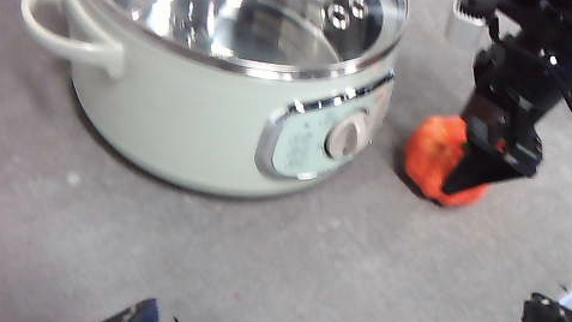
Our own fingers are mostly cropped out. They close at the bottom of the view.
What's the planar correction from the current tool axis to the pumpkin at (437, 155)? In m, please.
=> Right 0.08 metres, then down 0.05 metres.
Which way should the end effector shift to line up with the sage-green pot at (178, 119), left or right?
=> Left.
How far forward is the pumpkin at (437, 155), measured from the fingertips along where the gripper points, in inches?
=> About 13 inches.
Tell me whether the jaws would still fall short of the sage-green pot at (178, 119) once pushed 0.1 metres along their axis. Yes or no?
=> Yes.
